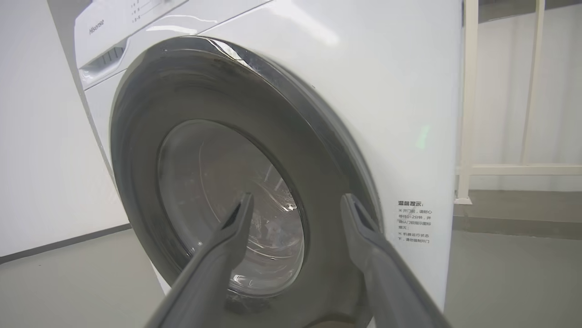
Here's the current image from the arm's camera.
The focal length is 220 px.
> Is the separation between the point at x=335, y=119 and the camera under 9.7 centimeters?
No
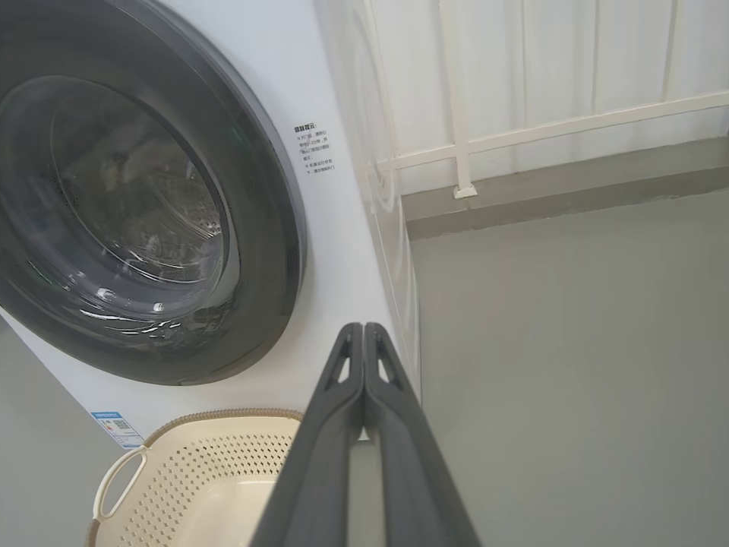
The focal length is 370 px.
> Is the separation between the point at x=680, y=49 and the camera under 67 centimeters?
No
